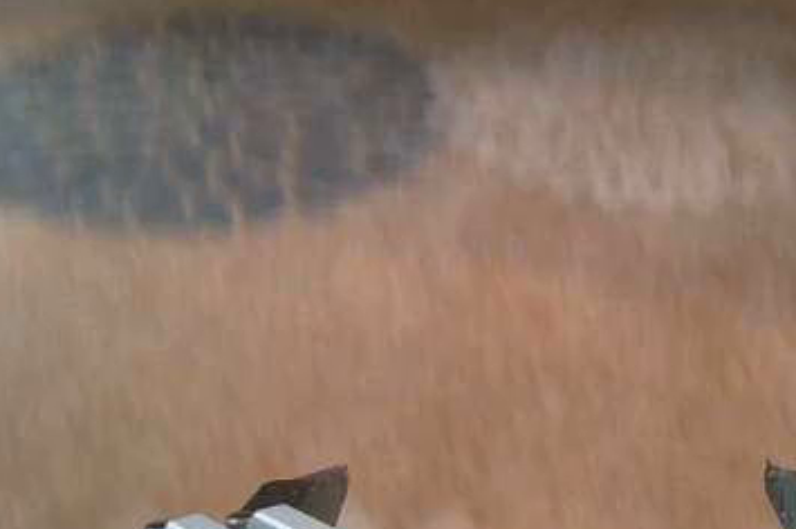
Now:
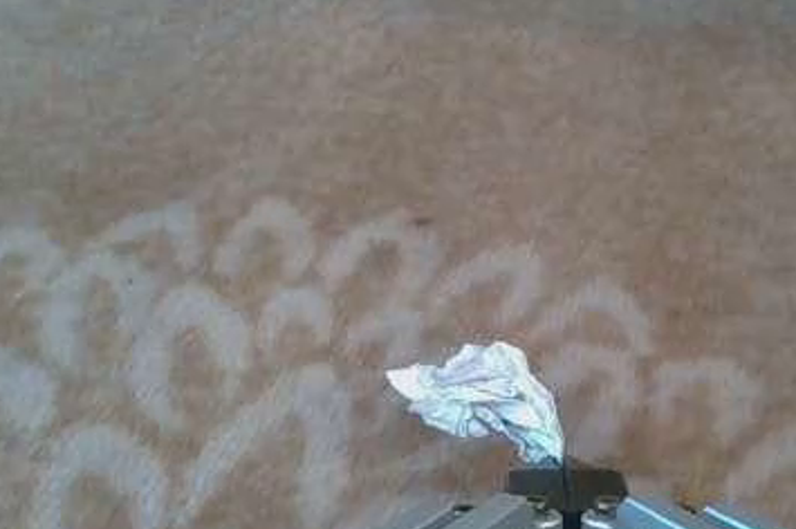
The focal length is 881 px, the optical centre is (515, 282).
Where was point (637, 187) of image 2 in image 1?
[668, 469]
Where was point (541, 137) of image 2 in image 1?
[578, 413]
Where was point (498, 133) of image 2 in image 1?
[540, 409]
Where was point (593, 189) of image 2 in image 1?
[628, 474]
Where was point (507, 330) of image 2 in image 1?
out of view
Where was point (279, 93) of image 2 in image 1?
[339, 368]
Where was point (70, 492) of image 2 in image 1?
out of view
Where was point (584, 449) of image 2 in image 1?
out of view
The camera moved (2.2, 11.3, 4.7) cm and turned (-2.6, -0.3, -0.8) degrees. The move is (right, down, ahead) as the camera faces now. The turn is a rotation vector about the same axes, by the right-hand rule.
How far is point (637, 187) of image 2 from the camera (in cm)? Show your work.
In image 1: (668, 469)
Lens distortion: small
With the camera's turn undone = (668, 469) rotated by (2.6, 0.3, 0.8) degrees = (669, 430)
Disparity in y = 430 - 187 = 243 px
Pixels from centre = 430 - 282 = 148 px
Depth = (focal length * move down - pixels from centre * move ahead) / disparity = (881 * 11.3 - 148 * 4.7) / 243 = (9955.3 - 695.6) / 243 = 9259.7 / 243 = 38.1 cm
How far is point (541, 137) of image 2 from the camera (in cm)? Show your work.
In image 1: (578, 413)
Lens distortion: small
With the camera's turn undone = (578, 413) rotated by (2.6, 0.3, 0.8) degrees = (581, 373)
Disparity in y = 373 - 137 = 236 px
Pixels from centre = 373 - 282 = 91 px
Depth = (focal length * move down - pixels from centre * move ahead) / disparity = (881 * 11.3 - 91 * 4.7) / 236 = (9955.3 - 427.7) / 236 = 9527.6 / 236 = 40.4 cm
